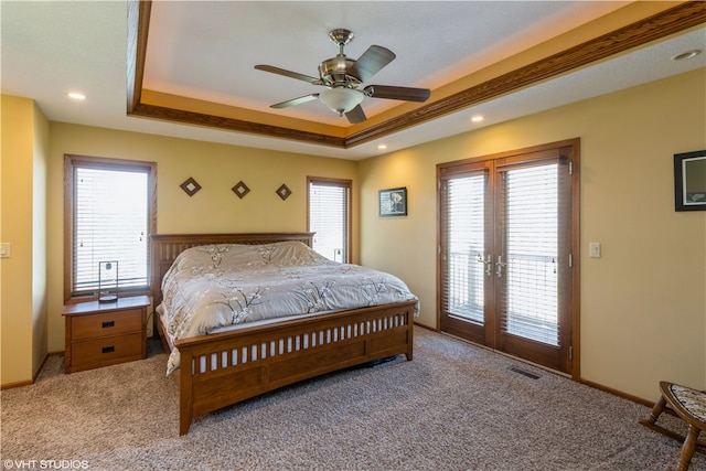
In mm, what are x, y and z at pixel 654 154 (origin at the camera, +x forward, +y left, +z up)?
(2672, -2345, 626)

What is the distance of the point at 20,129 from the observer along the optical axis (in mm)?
2953

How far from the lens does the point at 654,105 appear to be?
105 inches

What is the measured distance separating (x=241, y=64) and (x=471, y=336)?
382 cm

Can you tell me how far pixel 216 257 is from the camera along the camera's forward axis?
414cm

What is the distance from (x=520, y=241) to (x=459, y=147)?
138 centimetres

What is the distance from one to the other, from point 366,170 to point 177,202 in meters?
2.95

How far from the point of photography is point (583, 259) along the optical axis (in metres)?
3.11

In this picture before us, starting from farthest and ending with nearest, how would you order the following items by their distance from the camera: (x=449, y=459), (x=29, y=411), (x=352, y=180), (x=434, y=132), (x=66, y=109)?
(x=352, y=180) > (x=434, y=132) > (x=66, y=109) > (x=29, y=411) > (x=449, y=459)

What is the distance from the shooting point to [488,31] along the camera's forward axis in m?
2.58

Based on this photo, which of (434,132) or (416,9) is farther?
(434,132)

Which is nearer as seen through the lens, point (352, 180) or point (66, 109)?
point (66, 109)

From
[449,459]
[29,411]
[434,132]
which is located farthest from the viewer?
[434,132]

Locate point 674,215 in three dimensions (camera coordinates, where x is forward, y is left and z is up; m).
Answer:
(2.57, -2.40, 0.15)

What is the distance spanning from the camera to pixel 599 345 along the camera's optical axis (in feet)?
9.86

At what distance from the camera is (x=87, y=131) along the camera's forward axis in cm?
386

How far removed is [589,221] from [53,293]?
17.8 feet

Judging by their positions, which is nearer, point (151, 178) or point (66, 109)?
point (66, 109)

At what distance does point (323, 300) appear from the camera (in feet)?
10.1

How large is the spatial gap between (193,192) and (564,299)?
443 cm

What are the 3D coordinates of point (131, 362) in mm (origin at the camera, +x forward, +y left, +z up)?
(3494, 2248, -1290)

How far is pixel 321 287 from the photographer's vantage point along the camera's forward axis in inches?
123

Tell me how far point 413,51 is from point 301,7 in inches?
40.5
